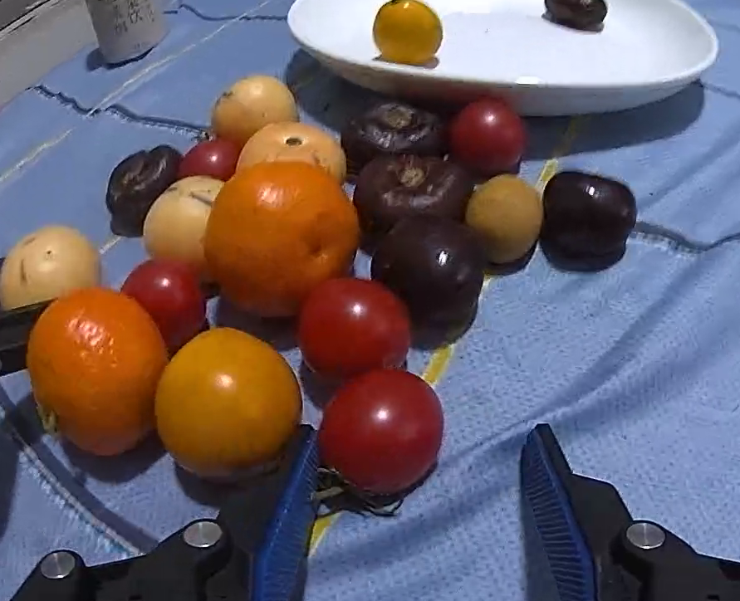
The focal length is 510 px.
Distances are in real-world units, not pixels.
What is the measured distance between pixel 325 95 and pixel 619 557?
262 millimetres

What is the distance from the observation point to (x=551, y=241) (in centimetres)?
16.8

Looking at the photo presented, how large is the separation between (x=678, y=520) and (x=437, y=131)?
0.16 meters

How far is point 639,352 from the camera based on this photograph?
13.5cm

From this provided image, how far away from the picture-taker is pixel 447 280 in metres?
0.14

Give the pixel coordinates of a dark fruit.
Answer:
(575, 7)

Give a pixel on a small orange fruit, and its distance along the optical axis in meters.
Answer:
(408,30), 0.241 meters

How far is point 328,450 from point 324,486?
15mm

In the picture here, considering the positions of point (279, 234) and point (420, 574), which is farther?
point (279, 234)

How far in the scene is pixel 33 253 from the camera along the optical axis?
14.4 centimetres

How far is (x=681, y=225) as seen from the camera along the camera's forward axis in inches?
6.56

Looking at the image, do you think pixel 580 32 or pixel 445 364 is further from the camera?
pixel 580 32

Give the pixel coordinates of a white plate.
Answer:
(657, 71)

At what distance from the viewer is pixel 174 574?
0.07m

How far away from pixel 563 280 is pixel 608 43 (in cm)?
21.0

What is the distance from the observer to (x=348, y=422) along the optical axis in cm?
11.0

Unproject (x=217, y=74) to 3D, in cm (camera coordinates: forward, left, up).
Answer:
(31.6, 10.8, 15.4)

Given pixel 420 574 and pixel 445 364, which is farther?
pixel 445 364

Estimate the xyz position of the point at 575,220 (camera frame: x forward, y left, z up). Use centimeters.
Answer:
(15.4, -6.6, 2.6)

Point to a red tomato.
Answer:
(380,430)

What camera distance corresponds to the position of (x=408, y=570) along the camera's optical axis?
10.6cm
